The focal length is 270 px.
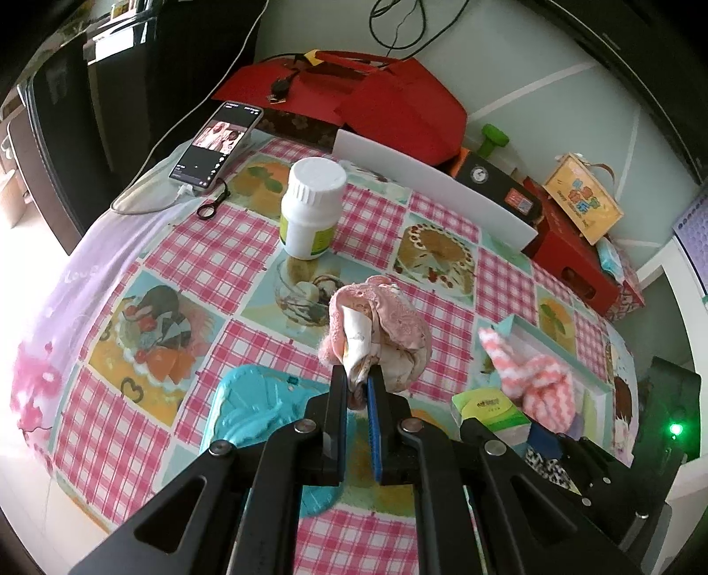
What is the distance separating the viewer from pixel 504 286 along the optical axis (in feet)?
1.17

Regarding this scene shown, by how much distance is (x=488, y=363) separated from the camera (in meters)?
0.29

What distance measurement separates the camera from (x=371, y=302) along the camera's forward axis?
11.5cm

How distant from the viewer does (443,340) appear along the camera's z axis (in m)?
0.28

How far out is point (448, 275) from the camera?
13.17 inches

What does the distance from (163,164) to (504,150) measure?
764mm

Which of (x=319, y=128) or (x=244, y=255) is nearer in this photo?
(x=244, y=255)

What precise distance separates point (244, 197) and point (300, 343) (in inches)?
8.08

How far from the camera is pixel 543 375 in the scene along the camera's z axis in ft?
0.77

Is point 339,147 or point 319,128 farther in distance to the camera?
point 319,128

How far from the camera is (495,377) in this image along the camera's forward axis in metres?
0.26

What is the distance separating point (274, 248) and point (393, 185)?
0.719 feet

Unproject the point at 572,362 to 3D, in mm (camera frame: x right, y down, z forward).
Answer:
(326, 87, 299)

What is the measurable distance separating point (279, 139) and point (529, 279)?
1.571 ft

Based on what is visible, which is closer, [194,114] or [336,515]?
[336,515]

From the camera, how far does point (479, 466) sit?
0.06 m

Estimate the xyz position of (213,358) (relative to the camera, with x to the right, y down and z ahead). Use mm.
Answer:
(-123, 48, 215)
